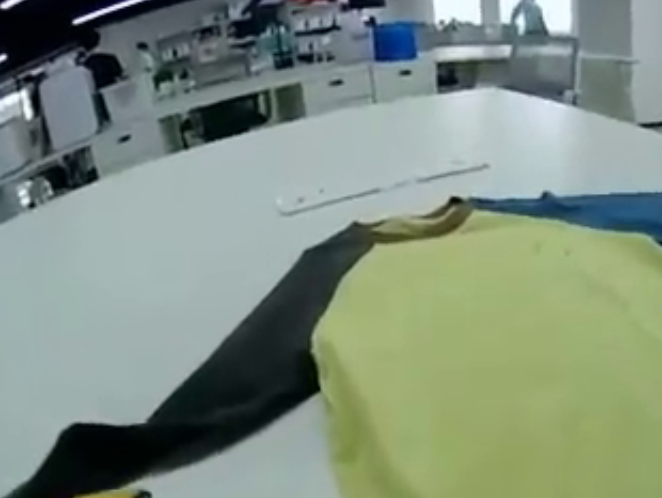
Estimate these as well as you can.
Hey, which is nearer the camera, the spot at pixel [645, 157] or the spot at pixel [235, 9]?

spot at pixel [645, 157]

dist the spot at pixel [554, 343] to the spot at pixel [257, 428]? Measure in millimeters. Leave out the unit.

202

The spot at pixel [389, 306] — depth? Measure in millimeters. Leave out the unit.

333

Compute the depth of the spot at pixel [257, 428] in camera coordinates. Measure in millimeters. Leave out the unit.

258

